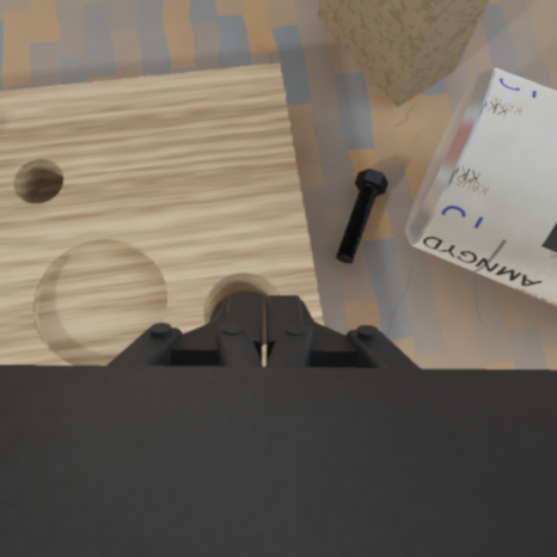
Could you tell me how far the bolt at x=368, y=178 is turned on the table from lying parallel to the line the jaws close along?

70 degrees.

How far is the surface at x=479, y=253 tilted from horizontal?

80 degrees.

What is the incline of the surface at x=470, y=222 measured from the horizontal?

60 degrees.

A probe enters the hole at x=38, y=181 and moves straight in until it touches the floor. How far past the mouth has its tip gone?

2.1 centimeters.

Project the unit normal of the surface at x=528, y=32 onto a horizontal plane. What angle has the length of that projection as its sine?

0 degrees.

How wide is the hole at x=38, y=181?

2.0 centimeters.

